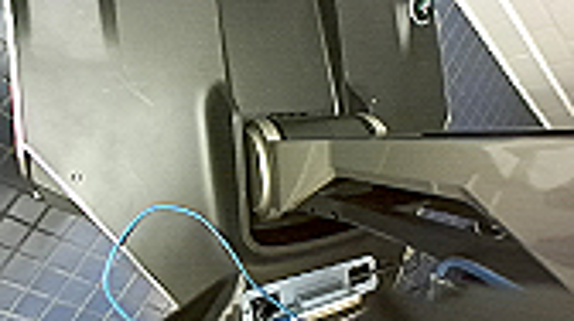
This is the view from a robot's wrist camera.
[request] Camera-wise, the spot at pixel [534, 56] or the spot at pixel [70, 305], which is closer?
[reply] The spot at pixel [70, 305] is closer.
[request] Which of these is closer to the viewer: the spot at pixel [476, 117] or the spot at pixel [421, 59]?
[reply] It looks like the spot at pixel [421, 59] is nearer.
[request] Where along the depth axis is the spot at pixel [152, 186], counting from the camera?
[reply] It's 36.5 cm away.
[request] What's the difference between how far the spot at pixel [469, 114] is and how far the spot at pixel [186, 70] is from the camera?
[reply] Roughly 71.6 cm farther from the camera.
